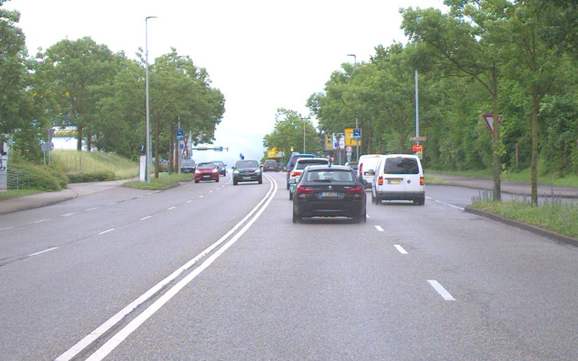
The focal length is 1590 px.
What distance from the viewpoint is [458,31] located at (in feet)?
155

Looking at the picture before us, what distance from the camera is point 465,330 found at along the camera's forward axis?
1428 cm

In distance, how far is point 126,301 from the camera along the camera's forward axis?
55.6 ft

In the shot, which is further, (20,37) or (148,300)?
(20,37)

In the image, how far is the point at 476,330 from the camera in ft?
46.6

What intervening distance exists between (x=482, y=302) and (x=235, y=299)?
2643 millimetres

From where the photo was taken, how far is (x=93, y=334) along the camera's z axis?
13.8 m

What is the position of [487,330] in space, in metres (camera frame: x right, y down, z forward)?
(1.80, 1.35, 14.35)

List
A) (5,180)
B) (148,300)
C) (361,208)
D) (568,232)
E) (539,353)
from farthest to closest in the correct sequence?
(5,180) > (361,208) > (568,232) > (148,300) > (539,353)

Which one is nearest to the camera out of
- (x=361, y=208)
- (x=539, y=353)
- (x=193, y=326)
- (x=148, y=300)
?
(x=539, y=353)

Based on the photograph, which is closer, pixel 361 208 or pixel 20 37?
pixel 361 208

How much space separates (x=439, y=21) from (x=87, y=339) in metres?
35.2

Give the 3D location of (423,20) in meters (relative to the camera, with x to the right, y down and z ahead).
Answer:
(4.05, -4.79, 47.68)

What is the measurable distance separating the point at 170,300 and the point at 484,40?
31428 mm

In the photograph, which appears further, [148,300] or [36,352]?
[148,300]

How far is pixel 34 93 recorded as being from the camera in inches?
2375

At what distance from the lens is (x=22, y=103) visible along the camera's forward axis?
5969cm

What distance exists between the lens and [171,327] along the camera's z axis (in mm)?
14264

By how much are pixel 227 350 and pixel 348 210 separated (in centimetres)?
2601

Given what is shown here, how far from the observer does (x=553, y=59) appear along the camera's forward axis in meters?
40.0

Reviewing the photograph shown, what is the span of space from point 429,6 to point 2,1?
2013cm

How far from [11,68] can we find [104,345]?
48.1 m

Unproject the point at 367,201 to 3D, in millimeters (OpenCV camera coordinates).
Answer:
(1902, 491, 38346)
